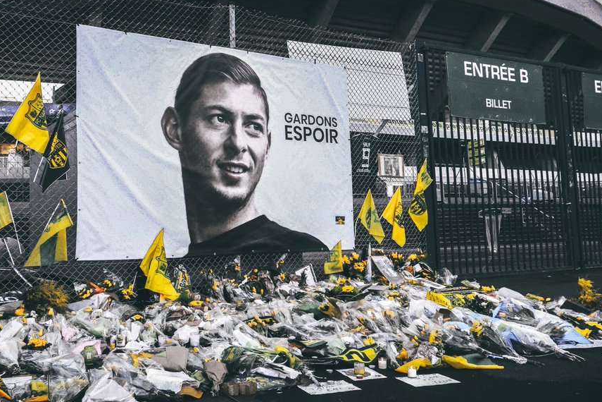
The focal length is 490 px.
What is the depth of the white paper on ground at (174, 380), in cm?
305.5
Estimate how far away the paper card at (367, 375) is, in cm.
344.9
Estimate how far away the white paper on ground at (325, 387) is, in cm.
318.0
